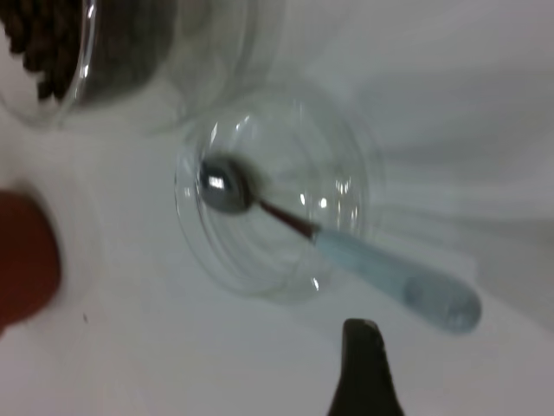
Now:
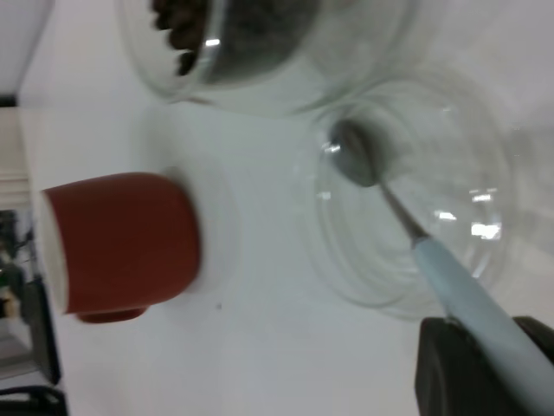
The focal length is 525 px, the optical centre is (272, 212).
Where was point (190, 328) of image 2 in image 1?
[53, 344]
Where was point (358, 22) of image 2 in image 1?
[212, 49]
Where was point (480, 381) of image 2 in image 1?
on the gripper
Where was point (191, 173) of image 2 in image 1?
[45, 187]
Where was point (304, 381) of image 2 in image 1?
[181, 376]
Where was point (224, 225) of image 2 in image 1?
[87, 237]
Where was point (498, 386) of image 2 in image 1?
on the gripper
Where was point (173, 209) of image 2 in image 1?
[28, 225]
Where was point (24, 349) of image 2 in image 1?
out of view
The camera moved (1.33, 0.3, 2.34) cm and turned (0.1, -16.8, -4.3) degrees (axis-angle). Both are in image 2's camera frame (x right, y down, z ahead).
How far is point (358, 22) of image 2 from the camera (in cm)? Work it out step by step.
Match in image 1: (212, 49)
Lens distortion: small
Corrected for the turn = (212, 49) rotated by (-0.1, 16.8, 4.3) degrees = (380, 50)
Shift in y = 50 - 22 = 28 px
Pixels from centre = 50 - 212 = -162 px
Depth = (focal length * move down - pixels from centre * move ahead) / shift = (525 * 0.3 - (-162) * 2.34) / 28 = (157.5 - (-379.08)) / 28 = 536.58 / 28 = 19.2 cm
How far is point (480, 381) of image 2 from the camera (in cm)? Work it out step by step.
Match in image 1: it moves with the camera, so can't triangulate
Depth ≈ 9.5 cm
